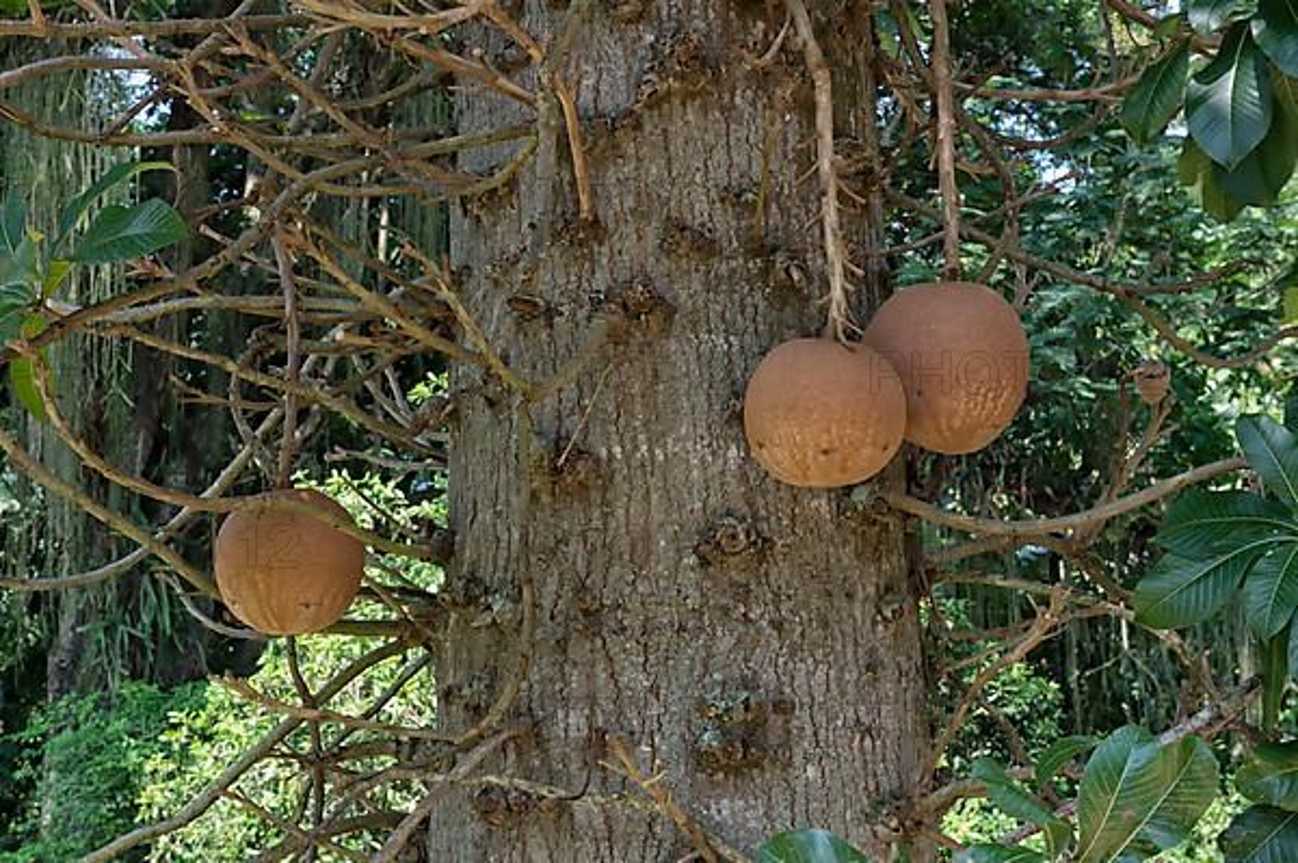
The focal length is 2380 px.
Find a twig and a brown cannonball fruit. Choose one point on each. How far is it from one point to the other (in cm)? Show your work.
Twig: pixel (1061, 520), depth ≈ 246.9 cm
Brown cannonball fruit: pixel (955, 362), depth ≈ 252.4 cm
Offset across the image ≈ 19.4 cm
Depth offset = 252.4 - 246.9 = 5.5 cm
Straight-line distance = √(offset across the image² + depth offset²) = √(19.4² + 5.5²) = 20.2 cm
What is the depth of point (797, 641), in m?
2.527
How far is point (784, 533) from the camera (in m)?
2.557
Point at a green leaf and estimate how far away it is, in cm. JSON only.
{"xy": [1232, 100], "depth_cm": 285.2}
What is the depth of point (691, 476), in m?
2.565
